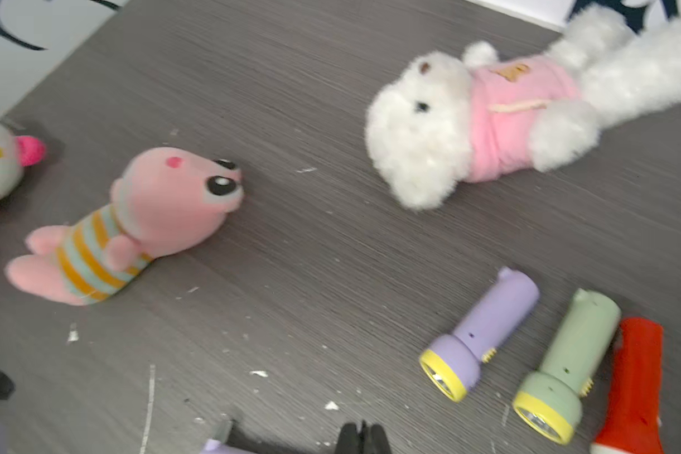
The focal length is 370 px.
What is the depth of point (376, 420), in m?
0.332
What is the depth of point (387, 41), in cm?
51.6
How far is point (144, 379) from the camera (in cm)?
36.4
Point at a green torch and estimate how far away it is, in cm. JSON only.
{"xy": [552, 389], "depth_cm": 28.9}
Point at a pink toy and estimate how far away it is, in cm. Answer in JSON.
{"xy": [177, 191], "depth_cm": 34.6}
